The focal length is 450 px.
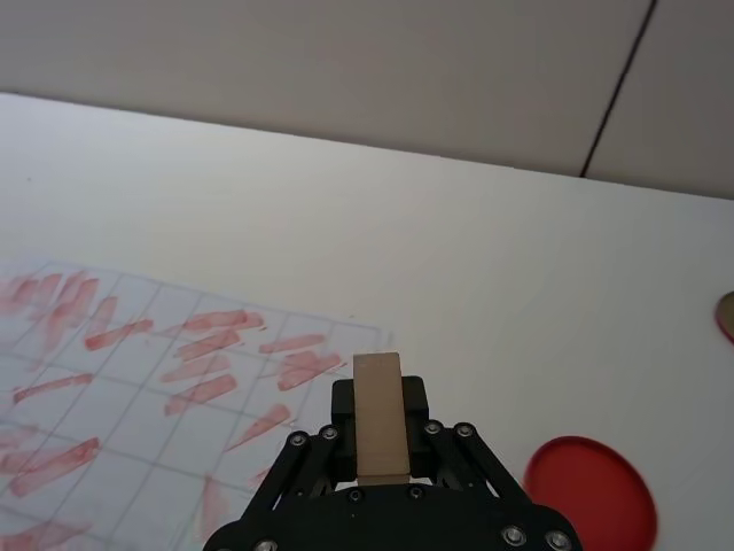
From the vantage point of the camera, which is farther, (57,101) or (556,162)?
(57,101)

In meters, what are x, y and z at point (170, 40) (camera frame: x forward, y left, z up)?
(0.422, 0.185, 0.222)

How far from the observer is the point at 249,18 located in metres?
0.39

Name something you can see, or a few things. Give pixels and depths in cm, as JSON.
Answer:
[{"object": "tan wooden stamp", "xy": [379, 427], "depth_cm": 15.2}]

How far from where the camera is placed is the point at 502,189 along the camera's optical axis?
0.40m

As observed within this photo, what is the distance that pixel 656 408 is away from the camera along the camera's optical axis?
265 millimetres

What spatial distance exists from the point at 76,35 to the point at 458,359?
1.567 ft

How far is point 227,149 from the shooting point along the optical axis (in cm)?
44.3

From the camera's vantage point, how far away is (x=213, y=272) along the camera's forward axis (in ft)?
1.12

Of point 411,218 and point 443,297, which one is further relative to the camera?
point 411,218

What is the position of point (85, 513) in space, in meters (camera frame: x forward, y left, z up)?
(0.240, 0.151, -0.128)

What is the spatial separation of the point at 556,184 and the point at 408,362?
232mm

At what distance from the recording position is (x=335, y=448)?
0.477 feet

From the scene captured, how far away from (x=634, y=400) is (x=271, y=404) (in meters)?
0.22

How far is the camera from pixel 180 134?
1.509ft

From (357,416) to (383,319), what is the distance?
0.525 ft

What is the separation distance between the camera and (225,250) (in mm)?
354

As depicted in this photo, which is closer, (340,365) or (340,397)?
(340,397)
